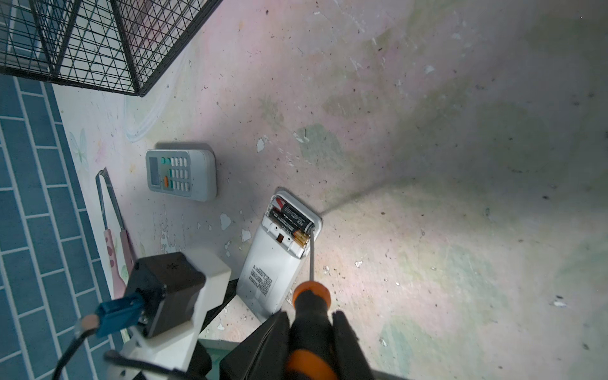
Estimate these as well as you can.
Query: Where along the depth axis is the tabletop @ (428, 148), counting from the camera? Roughly is fine. Use a full sentence.
Result: Seen from the camera, the tabletop @ (428, 148) lies at a depth of 14 centimeters.
Query: Tell me how far into the scene the screwdriver @ (308, 310) sits, measured from the camera. Roughly is fine. Use a full sentence.
Result: From where the picture was taken, the screwdriver @ (308, 310) is about 8 centimeters away.
Query: depth of the spot at (424, 74)
Roughly is fine. Use a full sentence.
Result: In camera coordinates, the spot at (424, 74) has a depth of 14 centimeters.
Query: Need the farther of the spot at (507, 195) and the spot at (314, 310) from the camera. Use a full sentence.
Result: Comparing how far the spot at (507, 195) and the spot at (314, 310) are from the camera, the farther is the spot at (507, 195).
Query: Which would the camera see as farther away: the spot at (559, 208) or the spot at (268, 183)? Use a full sentence.
Result: Of the spot at (559, 208) and the spot at (268, 183), the camera is farther from the spot at (268, 183).
Query: Give the depth of the spot at (497, 158) relative to the camera. Roughly is fine. Use a full sentence.
Result: Along the camera's viewing axis, the spot at (497, 158) is 12 centimeters out.
